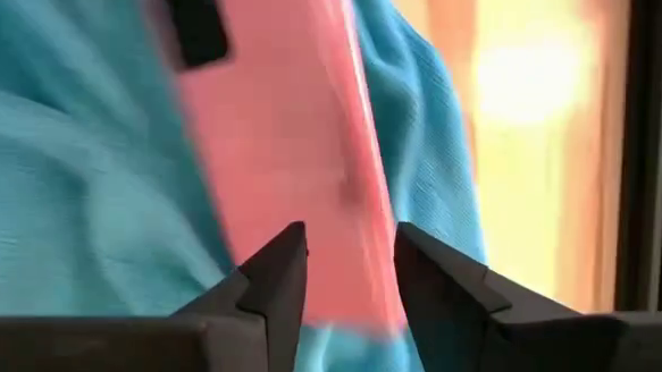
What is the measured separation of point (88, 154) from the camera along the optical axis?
138 mm

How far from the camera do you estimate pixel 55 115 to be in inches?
5.26

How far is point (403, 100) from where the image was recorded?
0.168 meters

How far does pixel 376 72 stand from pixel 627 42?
170 millimetres

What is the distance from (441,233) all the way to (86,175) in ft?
0.533

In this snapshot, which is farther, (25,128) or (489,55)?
(489,55)

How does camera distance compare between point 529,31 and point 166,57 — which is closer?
point 166,57

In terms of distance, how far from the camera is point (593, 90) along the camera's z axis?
21.7 cm

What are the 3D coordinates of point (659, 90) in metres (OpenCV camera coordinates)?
(0.188, -0.055, 0.212)

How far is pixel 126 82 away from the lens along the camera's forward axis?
0.138 metres

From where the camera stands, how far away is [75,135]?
0.136 meters

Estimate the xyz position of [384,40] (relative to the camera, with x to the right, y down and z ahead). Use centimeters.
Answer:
(2.4, -6.6, 16.6)

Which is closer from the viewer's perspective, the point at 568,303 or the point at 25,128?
the point at 25,128

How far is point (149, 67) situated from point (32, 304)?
0.103 meters

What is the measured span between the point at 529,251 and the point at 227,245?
0.174m

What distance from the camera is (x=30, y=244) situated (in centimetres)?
13.8

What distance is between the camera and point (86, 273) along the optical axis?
0.474 feet

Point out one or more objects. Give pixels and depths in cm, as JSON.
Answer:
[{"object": "cloth", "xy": [65, 202], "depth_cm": 13.9}]
